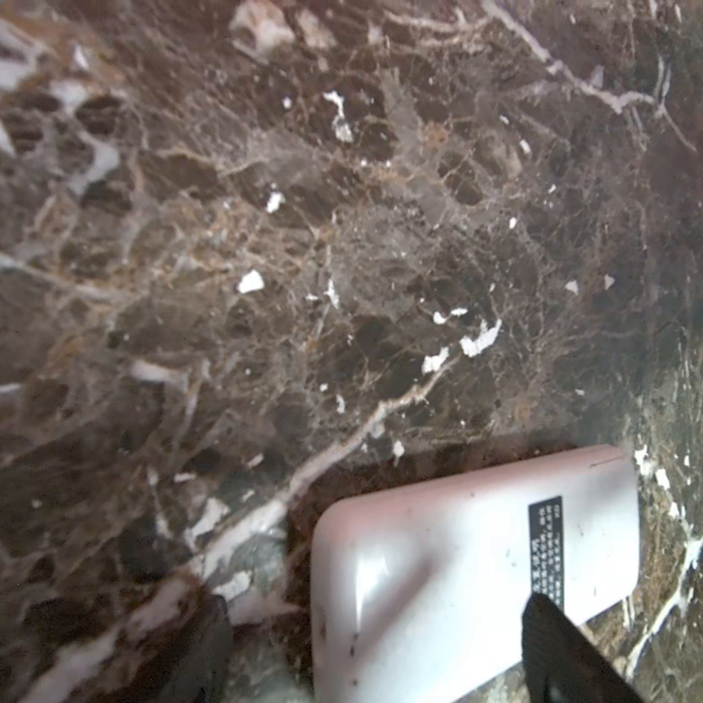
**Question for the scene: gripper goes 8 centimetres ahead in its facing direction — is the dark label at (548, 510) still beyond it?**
No

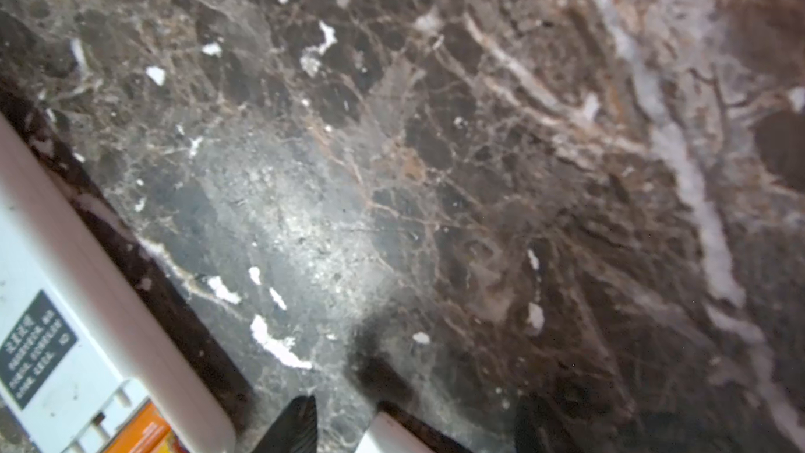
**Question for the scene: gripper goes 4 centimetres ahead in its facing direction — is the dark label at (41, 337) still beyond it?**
No

